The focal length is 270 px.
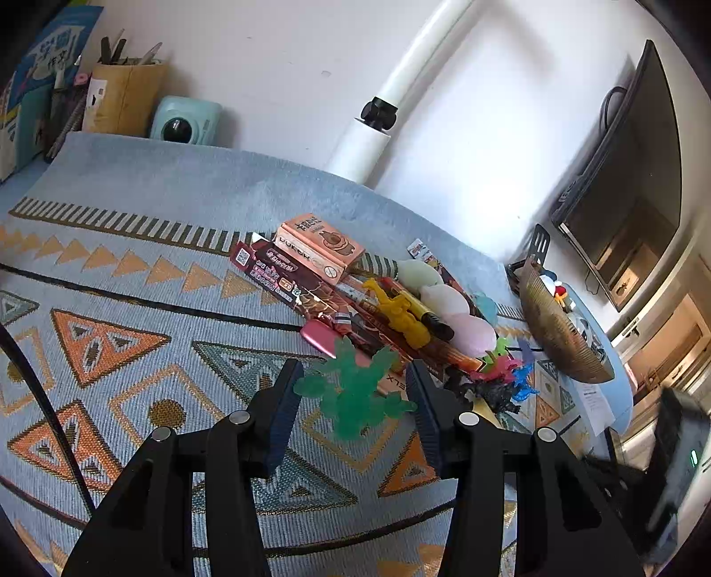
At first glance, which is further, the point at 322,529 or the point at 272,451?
the point at 322,529

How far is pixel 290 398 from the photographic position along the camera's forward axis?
9.5cm

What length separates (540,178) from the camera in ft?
1.26

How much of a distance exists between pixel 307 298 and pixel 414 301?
0.248 feet

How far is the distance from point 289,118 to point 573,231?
49.8cm

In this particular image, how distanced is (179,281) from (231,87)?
0.833ft

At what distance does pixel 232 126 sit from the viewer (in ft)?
0.88

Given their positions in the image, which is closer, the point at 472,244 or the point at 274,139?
the point at 274,139

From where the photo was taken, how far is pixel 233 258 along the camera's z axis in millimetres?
192

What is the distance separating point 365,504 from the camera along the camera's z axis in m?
0.11

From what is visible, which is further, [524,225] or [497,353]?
[524,225]

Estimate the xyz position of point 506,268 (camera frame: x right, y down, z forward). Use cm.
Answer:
(32.4, -6.1, 51.3)

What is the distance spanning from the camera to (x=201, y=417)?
0.362 feet

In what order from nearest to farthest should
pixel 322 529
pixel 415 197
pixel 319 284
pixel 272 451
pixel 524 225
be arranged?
1. pixel 272 451
2. pixel 322 529
3. pixel 319 284
4. pixel 415 197
5. pixel 524 225

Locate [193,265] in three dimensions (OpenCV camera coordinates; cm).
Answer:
(-11.4, -2.3, 17.2)

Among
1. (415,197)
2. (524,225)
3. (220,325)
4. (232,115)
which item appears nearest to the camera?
(220,325)

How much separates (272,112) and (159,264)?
0.23 metres

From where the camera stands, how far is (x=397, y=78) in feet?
0.70

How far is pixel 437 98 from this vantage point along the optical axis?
28.6 centimetres

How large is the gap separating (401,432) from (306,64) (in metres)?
0.38

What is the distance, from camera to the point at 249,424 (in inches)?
2.83

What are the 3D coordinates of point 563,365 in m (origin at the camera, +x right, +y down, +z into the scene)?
(0.313, 0.101, 0.311)

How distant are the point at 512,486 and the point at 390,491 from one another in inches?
4.27
